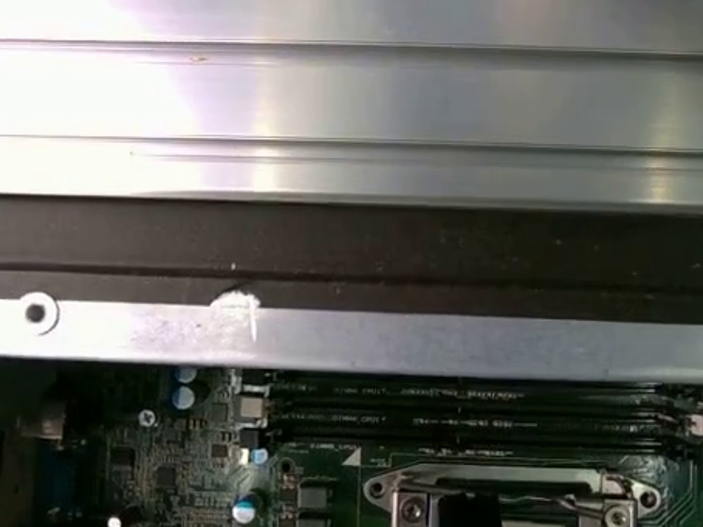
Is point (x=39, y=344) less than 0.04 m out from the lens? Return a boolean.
False
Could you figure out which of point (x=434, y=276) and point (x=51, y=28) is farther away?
point (x=51, y=28)
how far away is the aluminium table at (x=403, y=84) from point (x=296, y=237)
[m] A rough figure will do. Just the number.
0.20
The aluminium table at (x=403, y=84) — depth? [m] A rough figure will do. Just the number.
0.25
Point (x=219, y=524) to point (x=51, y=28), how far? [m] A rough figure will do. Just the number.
0.21
